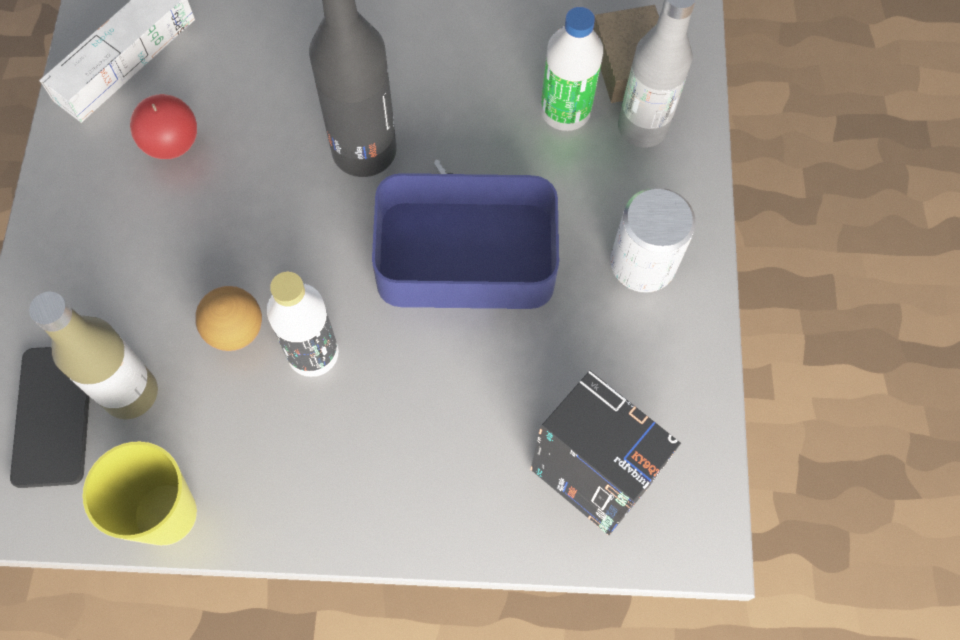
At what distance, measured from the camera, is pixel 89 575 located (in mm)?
1652

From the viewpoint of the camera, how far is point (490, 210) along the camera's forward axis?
117.4 centimetres

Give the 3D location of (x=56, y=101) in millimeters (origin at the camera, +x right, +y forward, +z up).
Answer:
(-496, 1213, 256)

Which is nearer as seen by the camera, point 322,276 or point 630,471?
point 630,471

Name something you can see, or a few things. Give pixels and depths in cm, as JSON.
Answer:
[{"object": "phone", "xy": [48, 425], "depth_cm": 106.9}]

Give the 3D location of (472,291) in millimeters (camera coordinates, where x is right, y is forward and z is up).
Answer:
(-8, 1090, 30)

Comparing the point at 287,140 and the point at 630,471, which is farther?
the point at 287,140

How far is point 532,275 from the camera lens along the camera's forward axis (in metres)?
1.145

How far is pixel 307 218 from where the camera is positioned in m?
1.171

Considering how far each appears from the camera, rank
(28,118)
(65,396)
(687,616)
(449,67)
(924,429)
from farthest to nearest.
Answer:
(28,118), (924,429), (687,616), (449,67), (65,396)

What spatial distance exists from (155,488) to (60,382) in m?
0.157

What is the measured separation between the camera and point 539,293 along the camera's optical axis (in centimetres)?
109.6

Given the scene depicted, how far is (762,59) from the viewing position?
6.690ft

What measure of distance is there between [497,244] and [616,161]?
0.177m

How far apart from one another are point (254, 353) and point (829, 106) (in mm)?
1354

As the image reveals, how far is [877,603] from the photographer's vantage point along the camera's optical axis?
5.422ft

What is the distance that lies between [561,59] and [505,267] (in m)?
0.231

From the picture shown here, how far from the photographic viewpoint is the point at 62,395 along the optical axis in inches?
42.55
